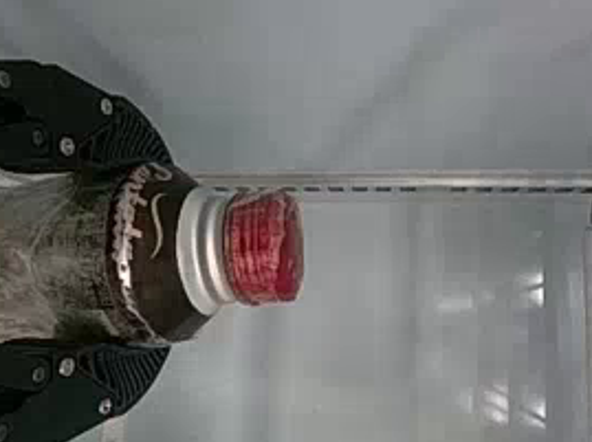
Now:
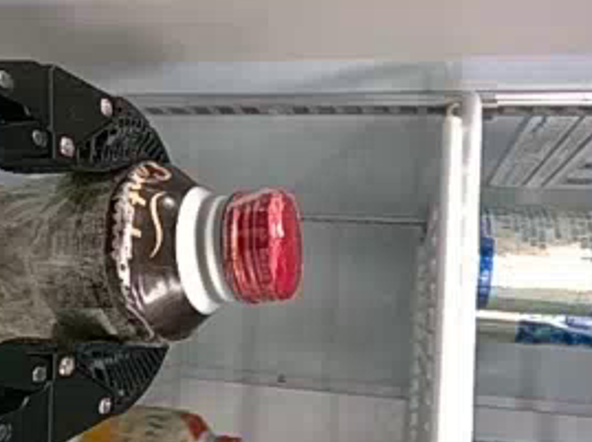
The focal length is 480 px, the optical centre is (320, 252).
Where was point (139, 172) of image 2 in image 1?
moved
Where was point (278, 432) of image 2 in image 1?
out of view
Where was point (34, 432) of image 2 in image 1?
on the gripper
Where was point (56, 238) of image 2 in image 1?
moved
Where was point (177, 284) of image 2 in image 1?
moved
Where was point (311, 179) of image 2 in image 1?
[450, 38]
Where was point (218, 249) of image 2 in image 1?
moved
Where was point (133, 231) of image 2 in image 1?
moved
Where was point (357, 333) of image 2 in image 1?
[468, 403]
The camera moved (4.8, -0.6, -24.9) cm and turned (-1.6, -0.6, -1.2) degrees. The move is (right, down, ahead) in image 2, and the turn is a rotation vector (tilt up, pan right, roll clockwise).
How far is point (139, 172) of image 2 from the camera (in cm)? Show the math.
Match in image 1: it moved, so can't triangulate
Depth ~ 13.8 cm
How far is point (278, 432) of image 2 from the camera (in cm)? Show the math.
Match in image 1: out of view, so can't triangulate
Depth ~ 52.3 cm
